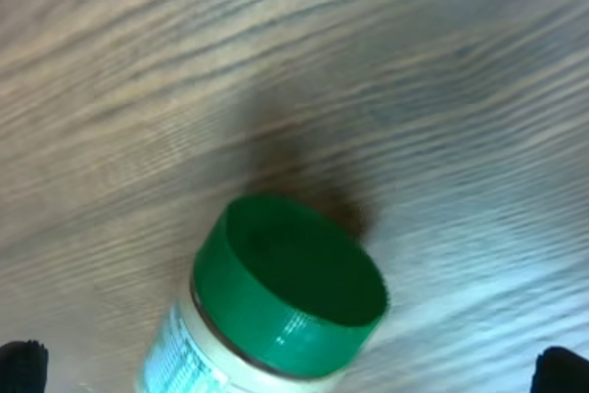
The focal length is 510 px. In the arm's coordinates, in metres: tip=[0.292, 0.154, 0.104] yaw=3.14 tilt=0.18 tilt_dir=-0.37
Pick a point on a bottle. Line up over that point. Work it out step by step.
Bottle: at (275, 313)
Spot straight below the gripper: (340, 171)
Gap right in the image: about -0.012 m
Gap up in the image: about -0.018 m
Image right, in the arm's axes = (cos(yaw), sin(yaw)) = (cos(3.14), sin(3.14)) = (-1.000, 0.002)
Image up, in the arm's axes = (-sin(yaw), cos(yaw)) = (-0.002, -1.000)
Move = gap right * image right + gap up * image up = -0.012 * (-1.000, 0.002) + (-0.018) * (-0.002, -1.000) = (0.012, 0.018) m
New position = tip + move = (0.292, 0.154) + (0.012, 0.018) = (0.304, 0.172) m
Distance to move = sqrt(0.012^2 + 0.018^2) = 0.022 m
Already lined up (within 0.02 m)? 0.022 >= 0.02, so no
